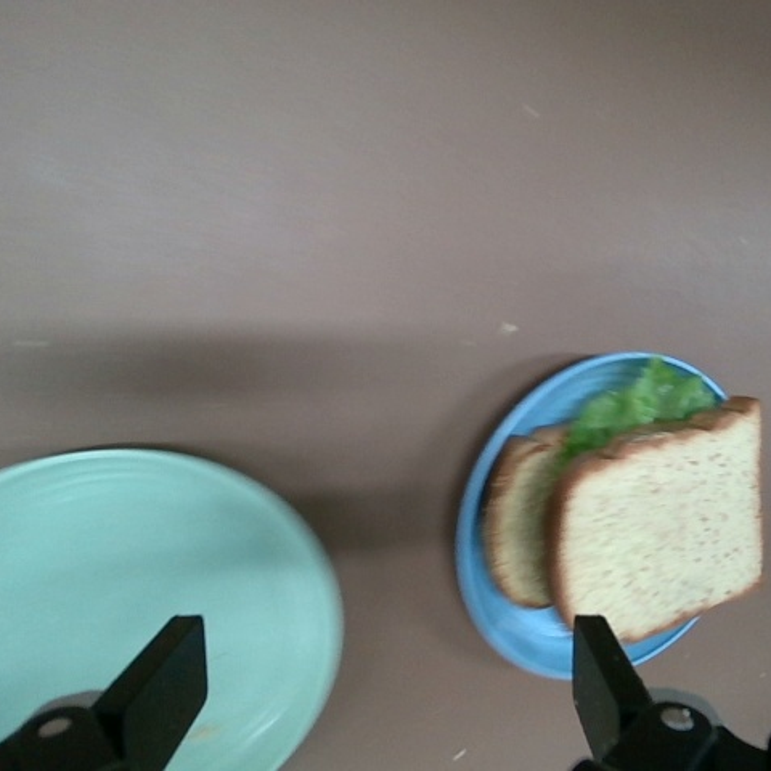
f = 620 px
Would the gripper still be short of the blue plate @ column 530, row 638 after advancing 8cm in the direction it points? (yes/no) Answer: Yes.
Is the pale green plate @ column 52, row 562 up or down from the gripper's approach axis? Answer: For pointing at the pale green plate @ column 52, row 562, the required vertical shift in the end effector's frame is down.
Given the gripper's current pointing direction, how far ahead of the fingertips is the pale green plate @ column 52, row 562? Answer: In the pointing direction, the distance still to close between the jaws and the pale green plate @ column 52, row 562 is 11cm.
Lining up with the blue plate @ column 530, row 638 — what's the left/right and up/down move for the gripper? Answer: Aligning the claw with the blue plate @ column 530, row 638 in the gripper's own frame takes 7cm right and 10cm down.
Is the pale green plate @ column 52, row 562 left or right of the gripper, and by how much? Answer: Taken left-right from the claw, the pale green plate @ column 52, row 562 is located 16cm left.
